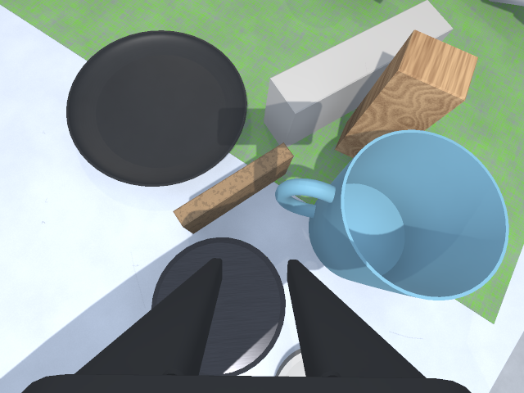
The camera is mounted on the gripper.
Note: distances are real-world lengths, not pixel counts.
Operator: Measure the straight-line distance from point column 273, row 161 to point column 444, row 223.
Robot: 12.3 centimeters
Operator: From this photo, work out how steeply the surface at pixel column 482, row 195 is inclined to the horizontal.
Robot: 88°
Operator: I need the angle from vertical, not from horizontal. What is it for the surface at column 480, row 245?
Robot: 2°
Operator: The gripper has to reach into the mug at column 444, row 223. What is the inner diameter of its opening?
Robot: 8.6 centimeters
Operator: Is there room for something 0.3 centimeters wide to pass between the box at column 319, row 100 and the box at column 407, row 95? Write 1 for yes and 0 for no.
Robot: 1
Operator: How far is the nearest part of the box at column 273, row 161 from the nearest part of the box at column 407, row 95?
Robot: 5.0 centimeters
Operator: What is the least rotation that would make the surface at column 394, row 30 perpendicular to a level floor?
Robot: 90°
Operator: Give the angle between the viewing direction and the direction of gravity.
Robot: 15°
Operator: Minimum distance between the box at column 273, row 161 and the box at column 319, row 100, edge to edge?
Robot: 1.3 centimeters
